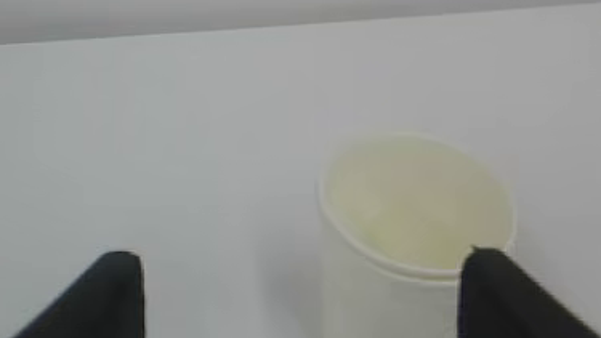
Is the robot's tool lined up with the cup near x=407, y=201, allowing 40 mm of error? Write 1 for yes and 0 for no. 0
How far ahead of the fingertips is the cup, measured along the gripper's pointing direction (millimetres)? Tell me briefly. 170 mm along the approach axis.
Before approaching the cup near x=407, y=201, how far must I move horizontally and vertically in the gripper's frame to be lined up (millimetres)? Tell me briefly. The gripper should go 43 mm right and 72 mm down.
